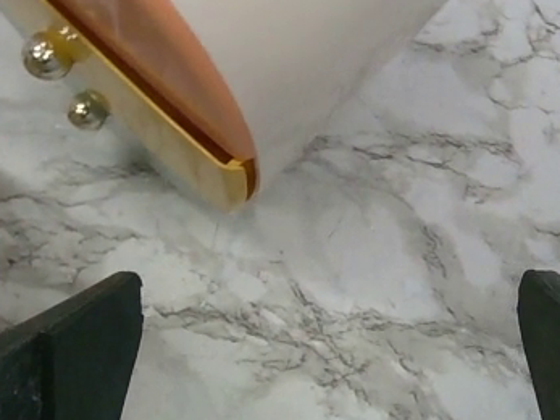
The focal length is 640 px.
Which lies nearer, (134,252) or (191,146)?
(191,146)

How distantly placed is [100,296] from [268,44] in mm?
138

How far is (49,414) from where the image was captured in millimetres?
107

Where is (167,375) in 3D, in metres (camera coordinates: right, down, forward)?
(-0.071, 0.106, 0.419)

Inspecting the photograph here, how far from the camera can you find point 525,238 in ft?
1.506

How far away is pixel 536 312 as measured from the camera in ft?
0.426

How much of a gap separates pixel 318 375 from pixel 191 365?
8.3cm

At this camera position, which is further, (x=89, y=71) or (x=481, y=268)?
(x=481, y=268)

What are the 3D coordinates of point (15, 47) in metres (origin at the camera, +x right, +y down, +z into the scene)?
(-0.181, -0.112, 0.460)

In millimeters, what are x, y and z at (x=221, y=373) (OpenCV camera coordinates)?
(-37, 106, 422)

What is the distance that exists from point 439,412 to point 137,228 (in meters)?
0.239

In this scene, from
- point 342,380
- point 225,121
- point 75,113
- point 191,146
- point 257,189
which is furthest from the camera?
point 342,380

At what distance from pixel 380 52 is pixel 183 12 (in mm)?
129

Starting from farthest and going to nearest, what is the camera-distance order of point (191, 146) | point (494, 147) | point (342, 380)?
point (494, 147) > point (342, 380) > point (191, 146)

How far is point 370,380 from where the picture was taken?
42.7cm

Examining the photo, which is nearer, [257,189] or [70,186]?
[257,189]

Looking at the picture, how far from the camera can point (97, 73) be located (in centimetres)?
30.7

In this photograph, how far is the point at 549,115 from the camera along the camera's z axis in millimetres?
484

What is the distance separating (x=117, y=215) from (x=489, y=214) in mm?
265

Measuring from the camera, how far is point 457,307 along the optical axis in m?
0.443

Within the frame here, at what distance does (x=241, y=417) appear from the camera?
416mm

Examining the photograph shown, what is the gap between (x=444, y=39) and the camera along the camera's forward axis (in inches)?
19.35

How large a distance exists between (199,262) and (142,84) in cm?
18.2
